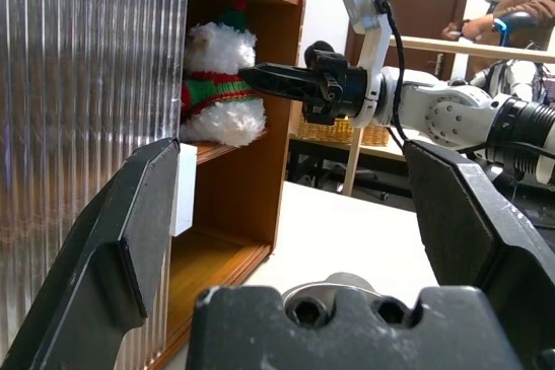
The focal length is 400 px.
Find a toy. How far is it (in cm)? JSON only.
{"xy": [222, 111], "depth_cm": 40.0}
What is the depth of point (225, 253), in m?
0.505
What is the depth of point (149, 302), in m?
0.080
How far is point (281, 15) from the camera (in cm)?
47.2
